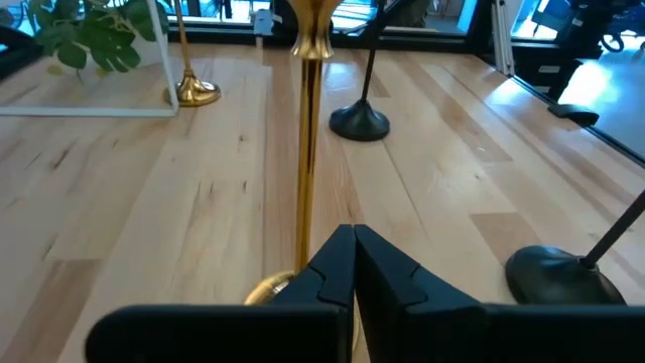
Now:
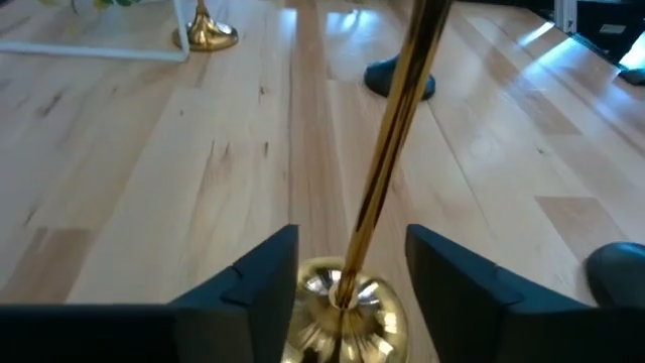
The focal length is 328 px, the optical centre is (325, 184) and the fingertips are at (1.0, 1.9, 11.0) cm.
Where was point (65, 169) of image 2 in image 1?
[74, 212]
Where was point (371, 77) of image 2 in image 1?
[335, 121]
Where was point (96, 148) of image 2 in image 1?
[100, 193]
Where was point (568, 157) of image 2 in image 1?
[500, 181]
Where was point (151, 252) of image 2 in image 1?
[149, 274]
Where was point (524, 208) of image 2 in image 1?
[459, 223]
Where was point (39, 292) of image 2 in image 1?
[58, 311]
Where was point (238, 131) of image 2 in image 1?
[221, 173]
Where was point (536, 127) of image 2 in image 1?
[475, 157]
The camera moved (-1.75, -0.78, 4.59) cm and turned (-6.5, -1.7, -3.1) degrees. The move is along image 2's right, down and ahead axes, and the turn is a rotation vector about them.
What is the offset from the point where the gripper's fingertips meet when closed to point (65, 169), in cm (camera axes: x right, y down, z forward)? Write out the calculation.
In image 1: (74, 212)
Lens distortion: small
With the camera's turn undone = (74, 212) rotated by (6.5, 1.7, 3.1) degrees = (89, 161)
Disparity in x = 89 - 65 = 24 px
Pixels from centre = 89 - 325 = -236 px
Depth = (focal length * move right - pixels from centre * move ahead) / disparity = (328 * (-1.75) - (-236) * 4.59) / 24 = (-574 - (-1083.24)) / 24 = 509.24 / 24 = 21.2 cm
Right of the camera: about -17.1 cm
Down from the camera: about -0.9 cm
Offset = (right, down, depth) - fingertips = (-17.1, -0.9, 21.2) - (1.0, 1.9, 11.0) = (-18.1, -2.8, 10.2) cm
Between the fingers? no
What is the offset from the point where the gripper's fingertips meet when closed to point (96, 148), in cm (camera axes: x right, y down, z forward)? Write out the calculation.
In image 1: (100, 193)
Lens distortion: small
With the camera's turn undone = (100, 193) rotated by (6.5, 1.7, 3.1) degrees = (114, 144)
Disparity in x = 114 - 96 = 18 px
Pixels from centre = 114 - 325 = -211 px
Depth = (focal length * move right - pixels from centre * move ahead) / disparity = (328 * (-1.75) - (-211) * 4.59) / 18 = (-574 - (-968.49)) / 18 = 394.49 / 18 = 21.9 cm
Right of the camera: about -15.5 cm
Down from the camera: about -2.4 cm
Offset = (right, down, depth) - fingertips = (-15.5, -2.4, 21.9) - (1.0, 1.9, 11.0) = (-16.5, -4.3, 10.9) cm
Between the fingers? no
